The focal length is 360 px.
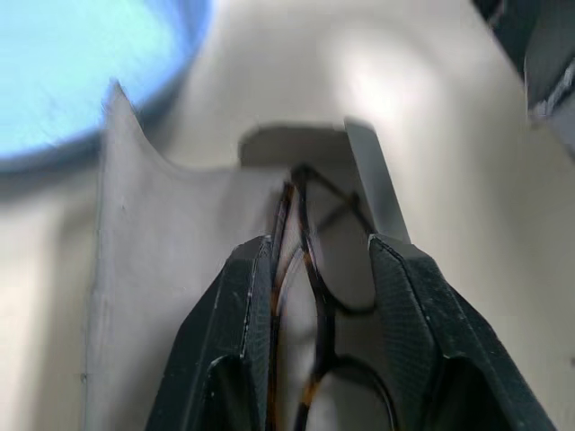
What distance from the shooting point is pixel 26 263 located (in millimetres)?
122

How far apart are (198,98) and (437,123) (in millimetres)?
119

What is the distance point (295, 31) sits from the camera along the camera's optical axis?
199mm

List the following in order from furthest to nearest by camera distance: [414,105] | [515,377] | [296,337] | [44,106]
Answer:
[414,105]
[44,106]
[296,337]
[515,377]

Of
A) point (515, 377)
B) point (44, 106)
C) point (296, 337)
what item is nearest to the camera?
point (515, 377)

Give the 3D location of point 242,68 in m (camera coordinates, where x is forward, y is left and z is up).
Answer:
(0.181, 0.024, 0.077)

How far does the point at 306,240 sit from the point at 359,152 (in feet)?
0.123

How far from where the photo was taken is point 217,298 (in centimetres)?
7.2

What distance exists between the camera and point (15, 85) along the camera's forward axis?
0.152 metres

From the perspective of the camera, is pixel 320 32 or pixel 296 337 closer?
pixel 296 337

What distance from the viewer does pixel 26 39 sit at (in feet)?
0.548

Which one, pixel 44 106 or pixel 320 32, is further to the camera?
pixel 320 32

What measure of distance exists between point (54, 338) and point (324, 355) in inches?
3.38

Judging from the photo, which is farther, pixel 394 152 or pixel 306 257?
pixel 394 152

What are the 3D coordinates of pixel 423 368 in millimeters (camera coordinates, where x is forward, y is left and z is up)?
(65, -25, -28)

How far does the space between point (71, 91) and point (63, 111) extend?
1.4cm

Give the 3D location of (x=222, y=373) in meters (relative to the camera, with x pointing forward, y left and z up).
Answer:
(0.061, 0.011, -0.027)

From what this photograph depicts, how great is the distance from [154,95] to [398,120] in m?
0.114

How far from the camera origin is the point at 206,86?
0.172 metres

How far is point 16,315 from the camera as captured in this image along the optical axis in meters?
0.114

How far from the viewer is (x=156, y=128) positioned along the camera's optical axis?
0.157 m

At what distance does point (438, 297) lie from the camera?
69 millimetres

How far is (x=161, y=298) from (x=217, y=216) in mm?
37
